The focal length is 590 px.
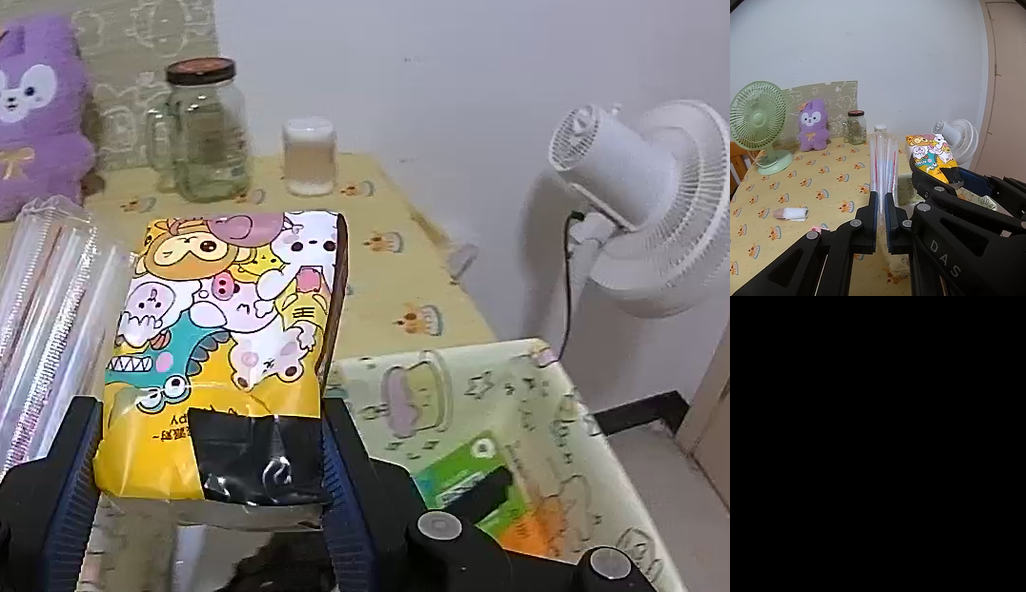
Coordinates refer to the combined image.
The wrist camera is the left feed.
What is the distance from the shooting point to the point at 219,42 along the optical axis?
23.86 inches

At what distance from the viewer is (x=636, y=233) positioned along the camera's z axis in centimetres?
67.9

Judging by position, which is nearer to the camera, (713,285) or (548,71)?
(713,285)

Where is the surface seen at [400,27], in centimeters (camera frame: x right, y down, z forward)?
(5.6, -31.6, 65.5)

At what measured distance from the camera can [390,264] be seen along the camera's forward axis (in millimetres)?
501

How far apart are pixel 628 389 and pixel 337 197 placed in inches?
36.39

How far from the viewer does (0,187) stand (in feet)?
1.67

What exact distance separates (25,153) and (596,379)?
3.594ft

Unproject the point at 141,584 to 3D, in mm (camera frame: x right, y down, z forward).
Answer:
(-74, 105, 181)

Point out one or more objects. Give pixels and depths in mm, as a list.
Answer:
- yellow cartoon pack (226, 339): 116 mm
- open fabric box (575, 405): 235 mm

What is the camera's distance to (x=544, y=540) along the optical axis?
22.7cm

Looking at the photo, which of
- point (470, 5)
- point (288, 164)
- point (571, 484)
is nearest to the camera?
point (571, 484)

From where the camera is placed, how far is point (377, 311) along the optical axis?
1.463 ft

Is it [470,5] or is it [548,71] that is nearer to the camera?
[470,5]

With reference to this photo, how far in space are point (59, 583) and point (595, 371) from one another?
3.909 feet

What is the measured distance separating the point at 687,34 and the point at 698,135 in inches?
10.37

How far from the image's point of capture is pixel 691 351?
1212mm

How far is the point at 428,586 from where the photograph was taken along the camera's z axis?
7.5 centimetres
